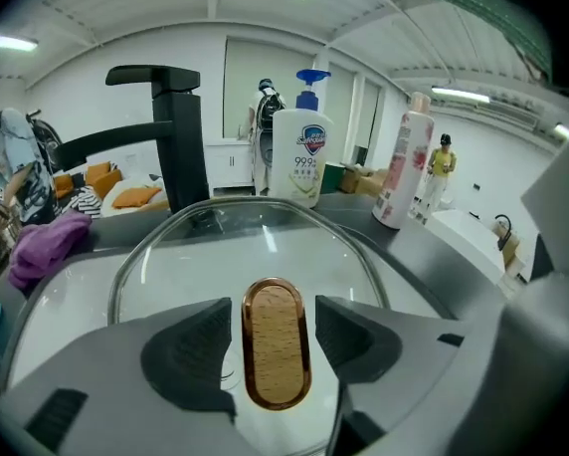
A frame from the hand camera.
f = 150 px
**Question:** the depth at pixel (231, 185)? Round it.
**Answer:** 209 centimetres

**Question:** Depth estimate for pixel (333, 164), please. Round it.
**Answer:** 260 centimetres

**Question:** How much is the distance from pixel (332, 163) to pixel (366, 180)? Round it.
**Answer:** 76 centimetres

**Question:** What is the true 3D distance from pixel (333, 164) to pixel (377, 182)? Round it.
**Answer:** 85 centimetres

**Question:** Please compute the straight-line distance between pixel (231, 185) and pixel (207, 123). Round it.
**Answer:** 112 centimetres

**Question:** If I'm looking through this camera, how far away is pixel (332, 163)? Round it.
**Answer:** 271 centimetres

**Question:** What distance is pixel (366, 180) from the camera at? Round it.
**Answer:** 226 centimetres

